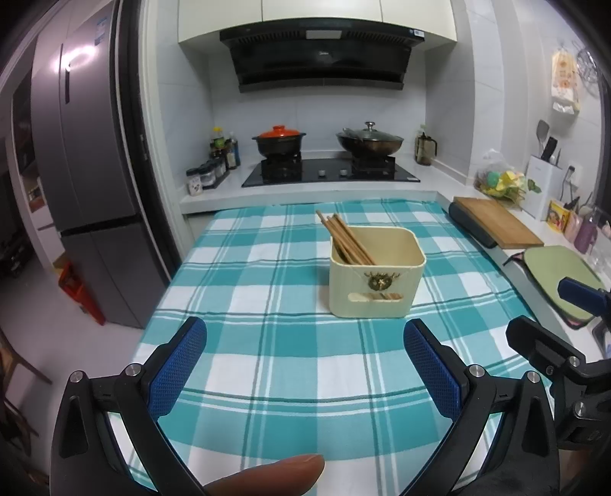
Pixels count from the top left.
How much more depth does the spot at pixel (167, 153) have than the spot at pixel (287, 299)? approx. 24.7 centimetres
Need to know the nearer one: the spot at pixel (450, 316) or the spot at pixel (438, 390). the spot at pixel (438, 390)
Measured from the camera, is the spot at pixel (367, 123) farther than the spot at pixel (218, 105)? no
